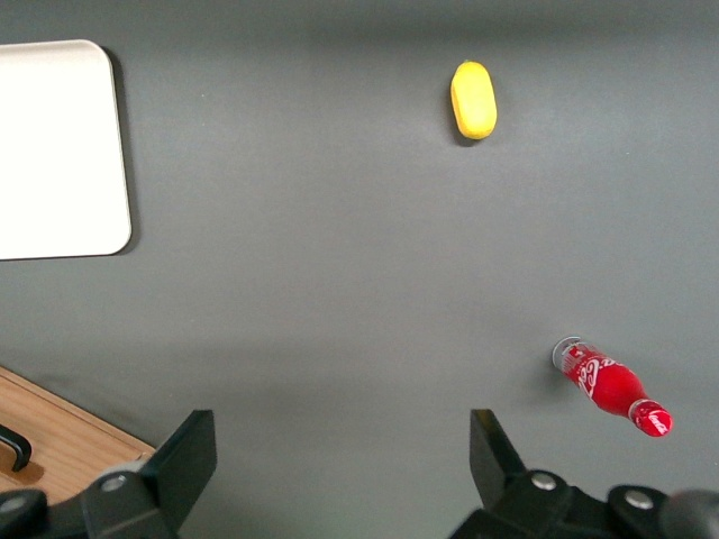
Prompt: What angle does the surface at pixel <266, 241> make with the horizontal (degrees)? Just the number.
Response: 0

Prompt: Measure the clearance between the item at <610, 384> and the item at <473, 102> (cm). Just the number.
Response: 27

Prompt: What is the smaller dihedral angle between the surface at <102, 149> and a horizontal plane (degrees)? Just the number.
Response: 0

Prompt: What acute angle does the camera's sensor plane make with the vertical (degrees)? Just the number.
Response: 82

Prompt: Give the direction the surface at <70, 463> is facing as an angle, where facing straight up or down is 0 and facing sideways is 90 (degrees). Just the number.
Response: 62

